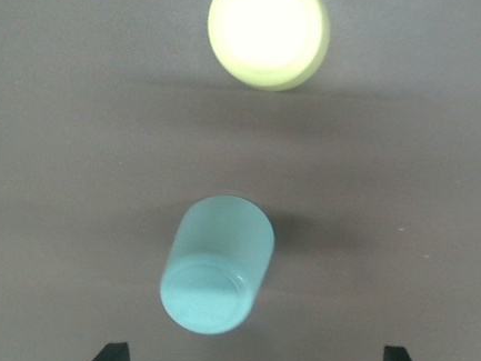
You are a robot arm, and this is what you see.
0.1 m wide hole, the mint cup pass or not Yes.
